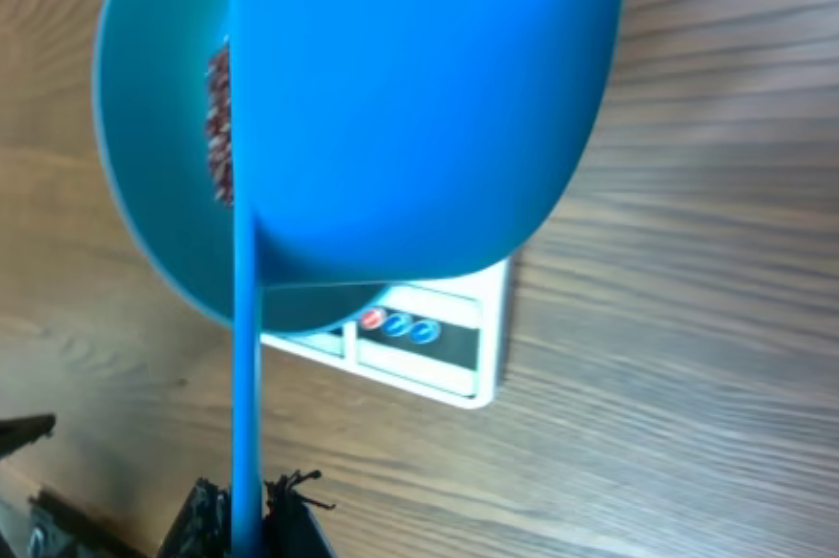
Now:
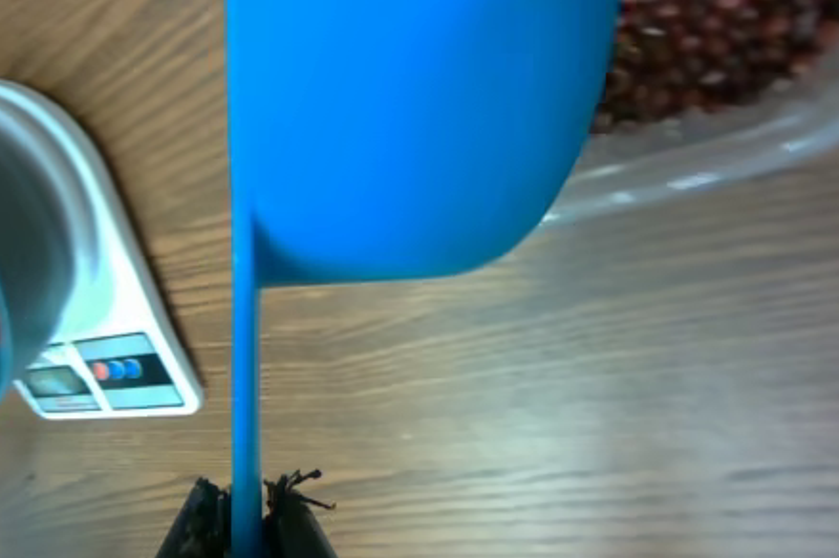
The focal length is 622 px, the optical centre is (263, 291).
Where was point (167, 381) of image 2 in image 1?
[467, 364]
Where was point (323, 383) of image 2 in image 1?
[688, 449]
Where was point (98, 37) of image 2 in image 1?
out of view
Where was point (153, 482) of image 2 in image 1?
[346, 451]
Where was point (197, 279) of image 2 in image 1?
[566, 262]
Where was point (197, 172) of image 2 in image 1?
[671, 135]
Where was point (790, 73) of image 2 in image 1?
out of view
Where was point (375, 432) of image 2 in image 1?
[728, 532]
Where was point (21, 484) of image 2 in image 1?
[168, 385]
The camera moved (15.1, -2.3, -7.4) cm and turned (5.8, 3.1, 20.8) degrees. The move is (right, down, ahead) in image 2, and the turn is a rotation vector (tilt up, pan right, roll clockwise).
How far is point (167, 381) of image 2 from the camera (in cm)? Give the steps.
In image 1: (467, 364)
Lens distortion: small
Corrected for the turn = (467, 364) rotated by (-5.8, -3.1, -20.8) degrees = (457, 354)
Parallax in x = 457 - 167 = 290 px
Pixels from centre = 457 - 263 = 194 px
Depth = (focal length · move right - pixels from centre · move ahead) / parallax = (622 · 15.1 - 194 · (-7.4)) / 290 = (9392.2 - (-1435.6)) / 290 = 10827.8 / 290 = 37.3 cm
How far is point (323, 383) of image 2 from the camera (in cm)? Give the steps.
In image 1: (688, 449)
Lens distortion: small
Corrected for the turn = (688, 449) rotated by (-5.8, -3.1, -20.8) degrees = (686, 355)
Parallax in x = 686 - 323 = 363 px
Pixels from centre = 686 - 263 = 423 px
Depth = (focal length · move right - pixels from centre · move ahead) / parallax = (622 · 15.1 - 423 · (-7.4)) / 363 = (9392.2 - (-3130.2)) / 363 = 12522.4 / 363 = 34.5 cm
